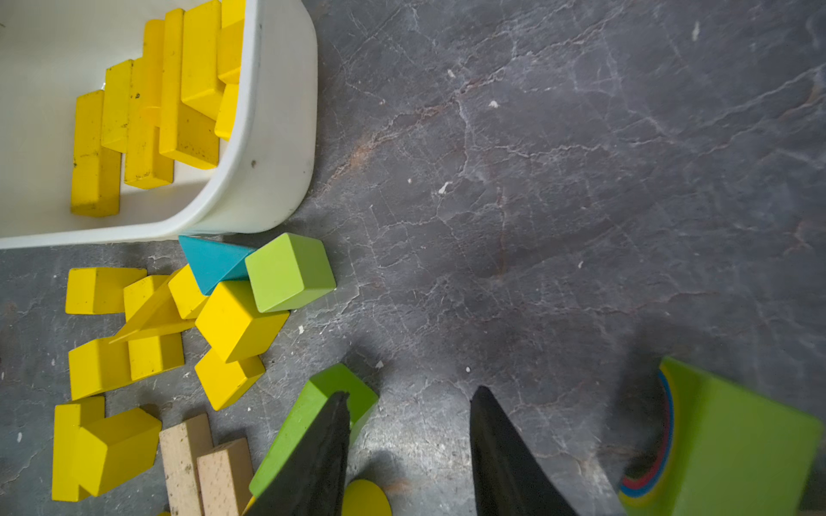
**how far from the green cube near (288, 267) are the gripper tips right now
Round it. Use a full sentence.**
The gap between the jaw tips and the green cube near (288, 267) is about 9 cm.

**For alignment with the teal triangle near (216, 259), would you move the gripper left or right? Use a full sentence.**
Relative to my fingers, the teal triangle near (216, 259) is on my left.

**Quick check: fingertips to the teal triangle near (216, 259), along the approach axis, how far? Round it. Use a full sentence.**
Counting only the direction the gripper points, the teal triangle near (216, 259) is ahead of the jaw tips by 8 cm.

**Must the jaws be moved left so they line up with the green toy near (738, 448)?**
No.

